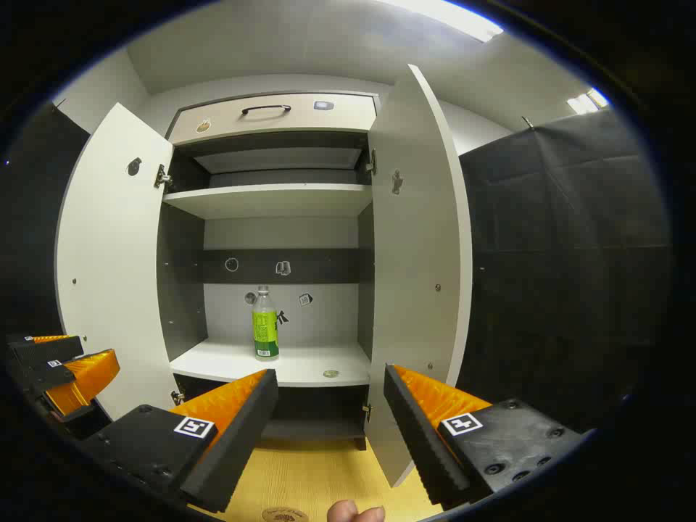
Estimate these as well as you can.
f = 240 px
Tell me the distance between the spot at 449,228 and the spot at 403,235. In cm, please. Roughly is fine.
11
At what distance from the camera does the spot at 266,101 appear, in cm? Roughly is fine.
41
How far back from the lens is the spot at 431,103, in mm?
197
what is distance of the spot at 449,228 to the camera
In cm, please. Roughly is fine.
21
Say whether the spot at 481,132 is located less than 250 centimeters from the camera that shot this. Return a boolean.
true
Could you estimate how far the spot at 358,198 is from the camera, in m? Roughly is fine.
0.52
